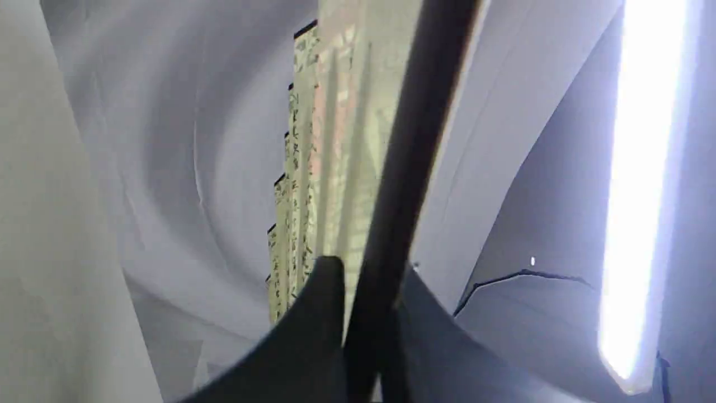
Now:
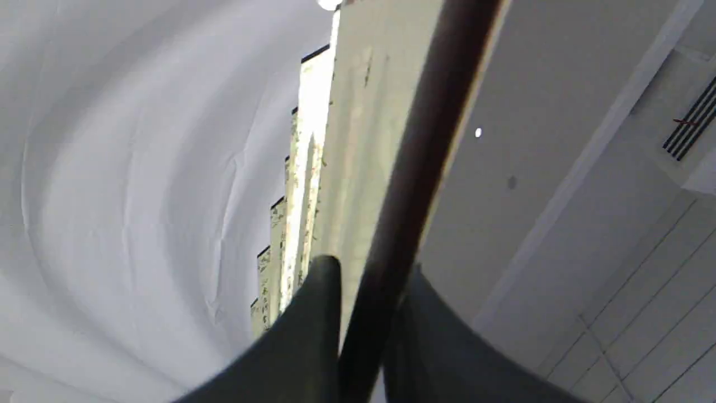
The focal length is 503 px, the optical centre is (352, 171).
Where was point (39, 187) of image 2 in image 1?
[210, 161]
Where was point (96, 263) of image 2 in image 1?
[262, 227]
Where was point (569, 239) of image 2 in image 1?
out of view
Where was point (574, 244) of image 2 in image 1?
out of view
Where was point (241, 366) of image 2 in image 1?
on the gripper
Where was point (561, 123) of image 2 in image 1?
out of view
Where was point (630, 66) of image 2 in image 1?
out of view
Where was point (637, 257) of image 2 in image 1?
out of view
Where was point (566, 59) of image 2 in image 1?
out of view
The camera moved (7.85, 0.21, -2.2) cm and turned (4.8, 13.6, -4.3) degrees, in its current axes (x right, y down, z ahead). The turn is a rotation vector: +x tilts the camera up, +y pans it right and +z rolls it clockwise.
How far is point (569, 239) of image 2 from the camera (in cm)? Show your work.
Match in image 1: out of view, so can't triangulate
Depth by eye ≈ 319.2 cm
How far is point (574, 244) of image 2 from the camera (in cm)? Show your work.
Match in image 1: out of view, so can't triangulate
Depth by eye ≈ 322.9 cm
